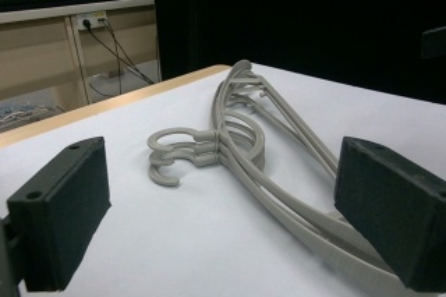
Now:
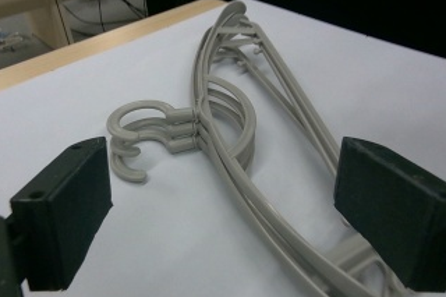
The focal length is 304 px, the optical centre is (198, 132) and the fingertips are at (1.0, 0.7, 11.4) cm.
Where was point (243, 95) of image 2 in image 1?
[254, 123]
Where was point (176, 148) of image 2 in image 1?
[201, 162]
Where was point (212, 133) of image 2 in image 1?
[231, 146]
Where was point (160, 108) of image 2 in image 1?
[188, 132]
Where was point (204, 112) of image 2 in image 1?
[223, 132]
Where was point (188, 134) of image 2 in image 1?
[211, 151]
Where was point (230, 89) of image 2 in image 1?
[243, 119]
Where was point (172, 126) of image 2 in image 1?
[197, 145]
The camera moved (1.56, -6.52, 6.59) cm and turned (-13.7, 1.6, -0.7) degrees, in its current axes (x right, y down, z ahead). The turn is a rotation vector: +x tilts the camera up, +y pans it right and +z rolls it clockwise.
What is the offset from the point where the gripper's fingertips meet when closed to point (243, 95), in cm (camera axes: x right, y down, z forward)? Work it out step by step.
Match in image 1: (254, 123)
Lens distortion: small
Corrected for the turn = (254, 123) rotated by (13.7, -1.6, 0.7) degrees = (248, 49)
Disparity in y = 49 - 95 = -46 px
Pixels from centre = 49 - 132 = -83 px
Depth = (focal length · move down - pixels from centre · move ahead) / disparity = (304 · (-6.52) - (-83) · 6.59) / (-46) = (-1982.08 - (-546.97)) / (-46) = -1435.11 / (-46) = 31.2 cm
Right of the camera = (x - centre x) · depth / focal length = (243 - 198) · 31.2 / 304 = 4.6 cm
Down from the camera = (y - centre y) · depth / focal length = (95 - 132) · 31.2 / 304 = -3.8 cm
Offset = (right, down, depth) - fingertips = (4.6, -3.8, 31.2) - (1.0, 0.7, 11.4) = (3.6, -4.5, 19.8) cm
Would the fingertips close on that exact spot? no
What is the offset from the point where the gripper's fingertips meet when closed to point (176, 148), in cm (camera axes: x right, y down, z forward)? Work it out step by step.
Match in image 1: (201, 162)
Lens distortion: small
Corrected for the turn = (201, 162) rotated by (13.7, -1.6, 0.7) degrees = (193, 89)
Disparity in y = 89 - 148 = -59 px
Pixels from centre = 89 - 132 = -43 px
Depth = (focal length · move down - pixels from centre · move ahead) / disparity = (304 · (-6.52) - (-43) · 6.59) / (-59) = (-1982.08 - (-283.37)) / (-59) = -1698.71 / (-59) = 28.8 cm
Right of the camera = (x - centre x) · depth / focal length = (176 - 198) · 28.8 / 304 = -2.1 cm
Down from the camera = (y - centre y) · depth / focal length = (148 - 132) · 28.8 / 304 = 1.5 cm
Offset = (right, down, depth) - fingertips = (-2.1, 1.5, 28.8) - (1.0, 0.7, 11.4) = (-3.1, 0.8, 17.4) cm
Would the fingertips close on that exact spot? no
